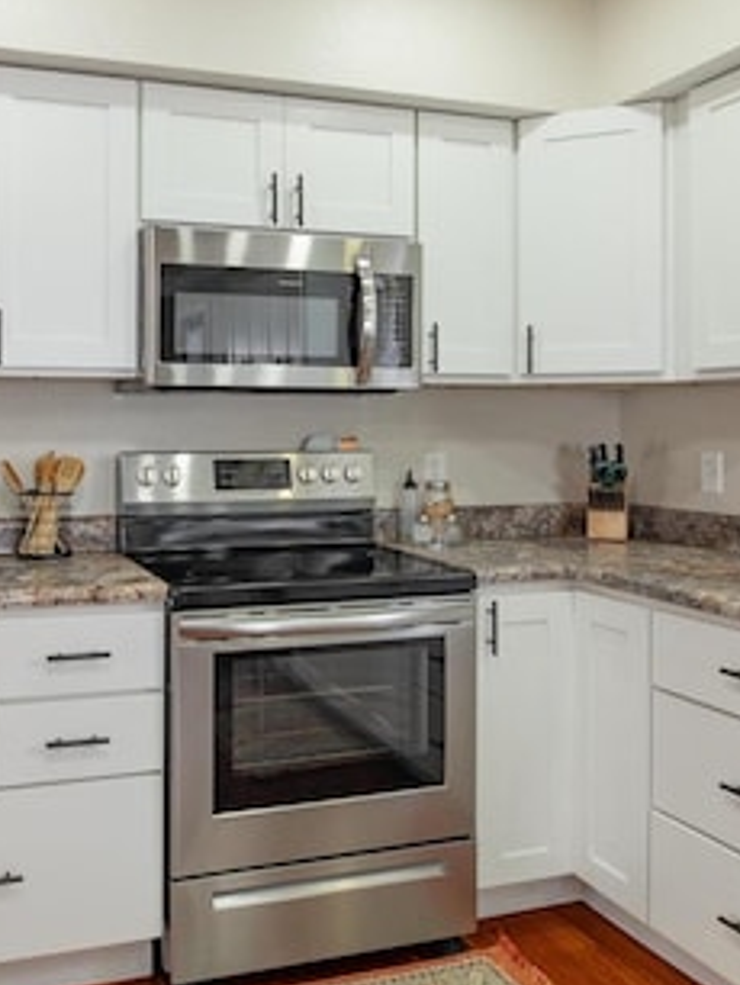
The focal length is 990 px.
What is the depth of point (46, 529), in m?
2.627
